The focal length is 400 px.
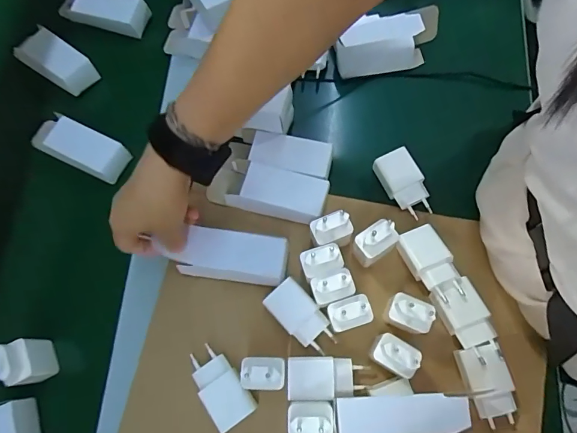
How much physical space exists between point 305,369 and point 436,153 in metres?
0.349

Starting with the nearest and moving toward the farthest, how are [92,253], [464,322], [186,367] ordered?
[464,322]
[186,367]
[92,253]

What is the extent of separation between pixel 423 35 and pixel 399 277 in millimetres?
308

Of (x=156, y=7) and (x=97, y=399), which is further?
(x=156, y=7)

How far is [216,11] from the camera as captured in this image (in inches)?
18.64

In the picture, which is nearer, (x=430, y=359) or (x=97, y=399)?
(x=430, y=359)

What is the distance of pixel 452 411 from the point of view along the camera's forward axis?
0.316 m

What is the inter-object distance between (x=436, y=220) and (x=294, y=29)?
0.866 ft

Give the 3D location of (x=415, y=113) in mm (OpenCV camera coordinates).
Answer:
(169, -137, 529)

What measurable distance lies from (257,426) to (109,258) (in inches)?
10.05

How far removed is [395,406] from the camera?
321 mm

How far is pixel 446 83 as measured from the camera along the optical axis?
499mm

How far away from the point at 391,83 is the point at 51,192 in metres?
0.423

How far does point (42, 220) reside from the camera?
445 mm

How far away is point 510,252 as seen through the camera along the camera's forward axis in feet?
1.090

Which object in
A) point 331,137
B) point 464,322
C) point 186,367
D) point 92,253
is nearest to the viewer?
point 464,322

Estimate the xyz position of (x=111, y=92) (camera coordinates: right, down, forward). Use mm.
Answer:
(-257, -180, 596)

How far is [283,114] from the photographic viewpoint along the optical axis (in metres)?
0.463

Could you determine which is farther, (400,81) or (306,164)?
(400,81)

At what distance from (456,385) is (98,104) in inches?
23.30

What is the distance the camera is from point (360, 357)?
39.8cm

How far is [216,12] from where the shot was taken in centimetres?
47.5

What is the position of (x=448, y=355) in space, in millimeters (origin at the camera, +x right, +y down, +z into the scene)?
(162, 140, 397)
